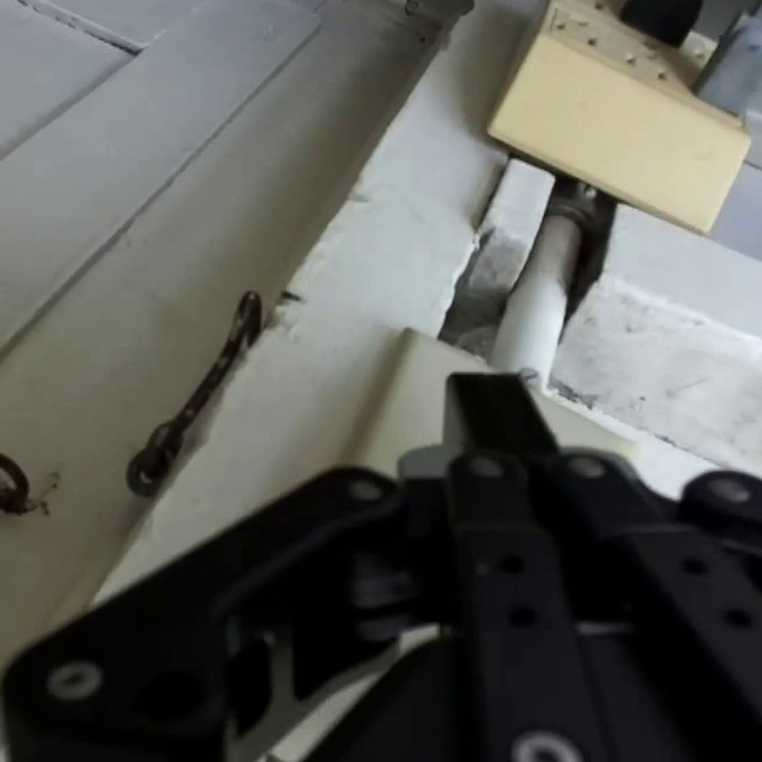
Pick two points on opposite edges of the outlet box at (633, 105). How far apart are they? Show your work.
True size ≈ 8.7 cm
Opposite edges: (520, 51), (743, 158)
Apparent size = √((743 − 520)² + (158 − 51)²) = 247 px
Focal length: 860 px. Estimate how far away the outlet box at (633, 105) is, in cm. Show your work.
Distance = focal length × true size / apparent size = 860 × 8.7 / 247 = 30.3 cm
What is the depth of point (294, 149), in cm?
39.2
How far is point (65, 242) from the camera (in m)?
0.307
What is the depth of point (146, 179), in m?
0.343
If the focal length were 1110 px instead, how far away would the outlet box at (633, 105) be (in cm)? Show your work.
Distance = focal length × true size / apparent size = 1110 × 8.7 / 247 = 39.1 cm
